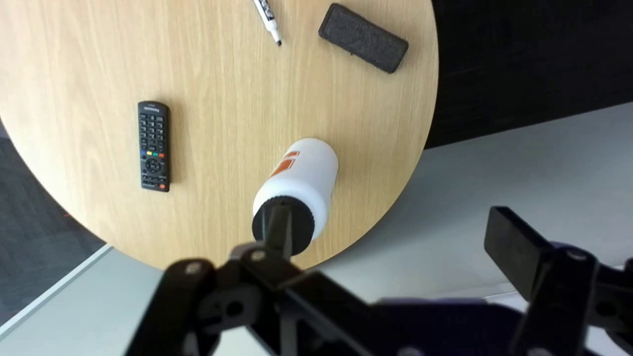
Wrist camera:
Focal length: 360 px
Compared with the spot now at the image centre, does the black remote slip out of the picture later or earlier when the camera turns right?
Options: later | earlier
earlier
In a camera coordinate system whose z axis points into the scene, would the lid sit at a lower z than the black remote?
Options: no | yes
yes
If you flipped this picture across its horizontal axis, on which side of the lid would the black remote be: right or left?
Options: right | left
left
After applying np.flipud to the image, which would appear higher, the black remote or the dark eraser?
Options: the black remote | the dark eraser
the black remote
